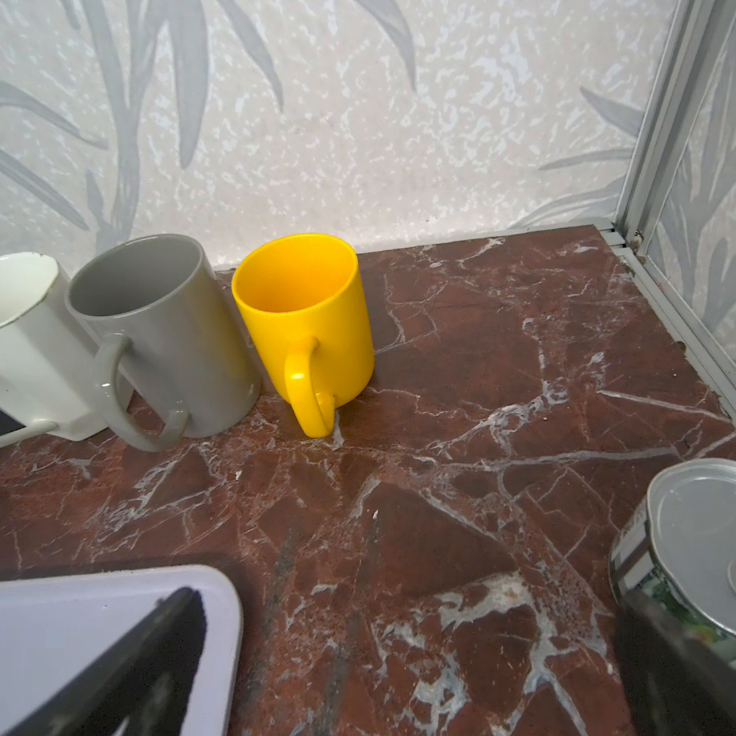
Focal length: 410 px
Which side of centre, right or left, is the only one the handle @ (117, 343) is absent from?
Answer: right
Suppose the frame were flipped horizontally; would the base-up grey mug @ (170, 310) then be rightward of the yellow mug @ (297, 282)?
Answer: yes
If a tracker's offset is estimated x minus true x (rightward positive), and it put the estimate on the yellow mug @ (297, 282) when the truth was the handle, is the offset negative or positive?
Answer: positive
